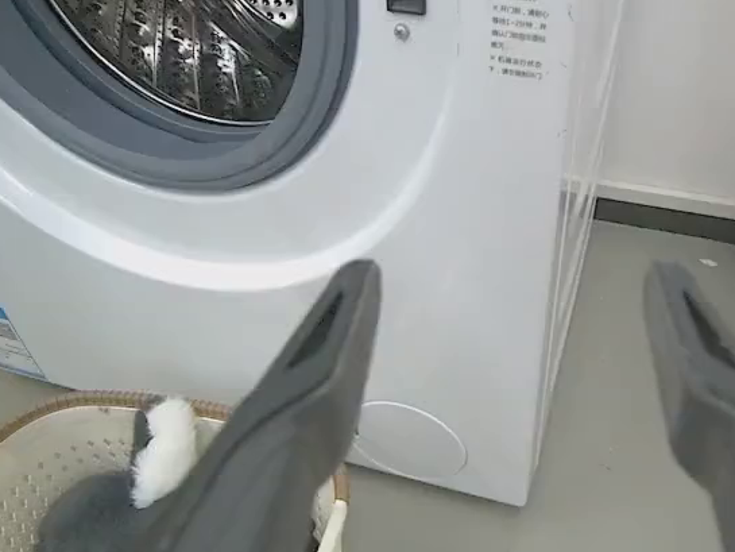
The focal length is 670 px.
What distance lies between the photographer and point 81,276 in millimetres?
633

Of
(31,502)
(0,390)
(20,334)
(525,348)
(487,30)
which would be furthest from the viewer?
(0,390)

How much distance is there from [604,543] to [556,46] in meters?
0.478

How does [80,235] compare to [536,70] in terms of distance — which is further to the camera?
[80,235]

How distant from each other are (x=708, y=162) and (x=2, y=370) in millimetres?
928

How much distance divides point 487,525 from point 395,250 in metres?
0.321

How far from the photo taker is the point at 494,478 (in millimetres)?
596

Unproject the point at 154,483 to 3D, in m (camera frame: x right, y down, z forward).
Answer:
(-0.161, 0.160, 0.561)

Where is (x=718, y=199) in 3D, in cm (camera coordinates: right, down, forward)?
(49.6, -10.9, 87.0)

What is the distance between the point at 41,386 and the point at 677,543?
0.710m

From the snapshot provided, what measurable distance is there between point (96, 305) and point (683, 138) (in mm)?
724

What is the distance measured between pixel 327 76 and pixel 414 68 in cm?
5.9

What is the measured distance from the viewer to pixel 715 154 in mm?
834

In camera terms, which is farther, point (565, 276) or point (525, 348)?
point (565, 276)

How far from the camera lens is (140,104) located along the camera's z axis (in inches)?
23.83

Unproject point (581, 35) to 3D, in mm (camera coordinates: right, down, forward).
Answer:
(116, -132, 344)

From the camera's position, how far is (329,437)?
0.295 feet

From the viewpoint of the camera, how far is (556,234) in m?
0.409

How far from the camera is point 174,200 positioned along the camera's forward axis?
554mm

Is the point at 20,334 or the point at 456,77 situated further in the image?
the point at 20,334

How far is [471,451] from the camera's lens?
58.3cm

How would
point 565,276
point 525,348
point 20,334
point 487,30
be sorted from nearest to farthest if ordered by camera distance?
point 487,30 → point 525,348 → point 565,276 → point 20,334

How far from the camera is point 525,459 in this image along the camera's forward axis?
1.851ft
